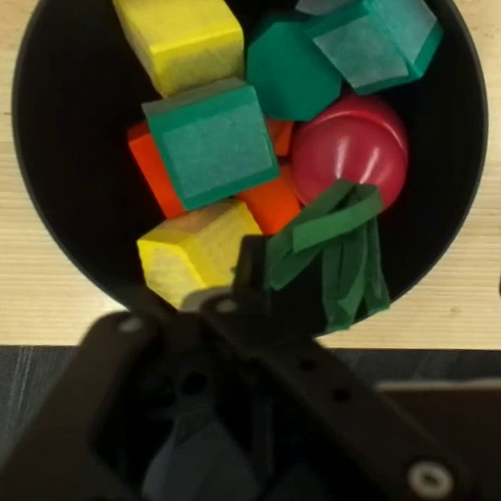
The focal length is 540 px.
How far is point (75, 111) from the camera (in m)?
0.21
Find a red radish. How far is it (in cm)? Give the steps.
Pixel: (351, 151)
Edges: (291, 146), (408, 153)
Span in pixels = √((408 − 291)² + (153 − 146)²) = 117 px
Actual span ≈ 4.9 cm
Distance = focal length × actual span ÷ span in pixels = 540 × 4.9 ÷ 117 = 22.6 cm
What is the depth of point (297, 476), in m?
0.08
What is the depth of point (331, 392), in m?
0.08
